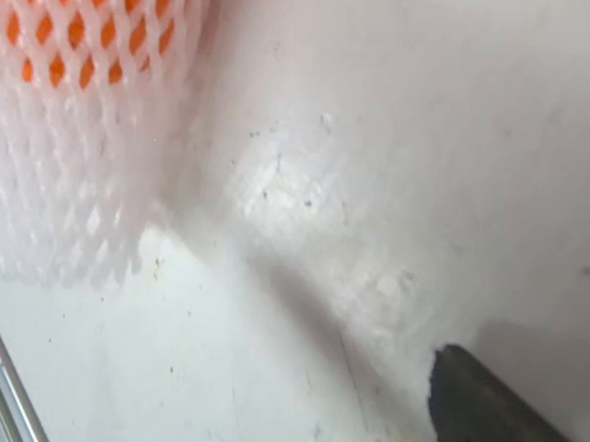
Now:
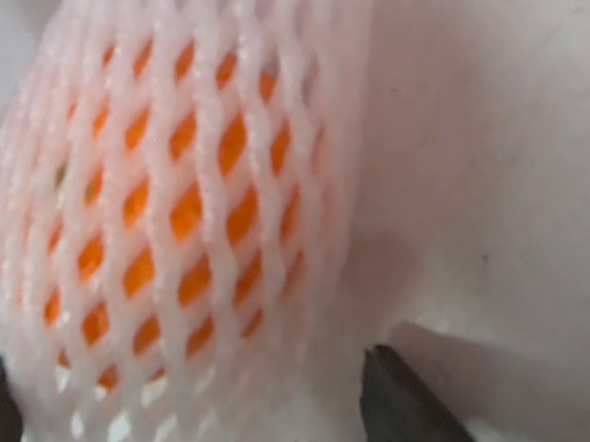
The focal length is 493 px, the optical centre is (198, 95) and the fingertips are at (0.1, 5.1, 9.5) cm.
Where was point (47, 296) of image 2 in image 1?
[7, 22]
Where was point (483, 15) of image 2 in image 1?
out of view
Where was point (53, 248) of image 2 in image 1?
out of view
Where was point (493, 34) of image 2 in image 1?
out of view
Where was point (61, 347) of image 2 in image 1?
[24, 53]
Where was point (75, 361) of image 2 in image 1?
[34, 58]
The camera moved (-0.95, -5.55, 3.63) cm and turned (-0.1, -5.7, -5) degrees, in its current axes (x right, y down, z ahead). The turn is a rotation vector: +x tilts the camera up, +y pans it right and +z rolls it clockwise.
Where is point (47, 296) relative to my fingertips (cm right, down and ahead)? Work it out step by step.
Same point in image 1: (7, 22)
Lens distortion: small
Without the rotation = (7, 22) rotated by (0.1, 5.7, 5) degrees = (68, 10)
Parallax in y = 10 − 296 = -286 px
Pixels from centre = 10 − 95 = -85 px
Depth = (focal length × move down − pixels from centre × move ahead) ÷ parallax = (493 × (-5.55) − (-85) × 3.63) ÷ (-286) = (-2736.15 − (-308.55)) ÷ (-286) = -2427.6 ÷ (-286) = 8.5 cm
Right of the camera ≈ -2.6 cm
Down from the camera ≈ 3.2 cm
From the fingertips = (right, down, depth) − fingertips = (-2.6, 3.2, 8.5) − (0.1, 5.1, 9.5) = (-2.7, -1.9, -1.0) cm
Would closing now pinch that exact spot? no
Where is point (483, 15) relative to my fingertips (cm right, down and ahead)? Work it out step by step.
Same point in image 1: out of view, so can't triangulate
Depth ≈ 8.9 cm
Right of the camera ≈ 5.2 cm
Down from the camera ≈ -1.3 cm
From the fingertips = (right, down, depth) − fingertips = (5.2, -1.3, 8.9) − (0.1, 5.1, 9.5) = (5.1, -6.4, -0.6) cm
Would closing now pinch that exact spot? no
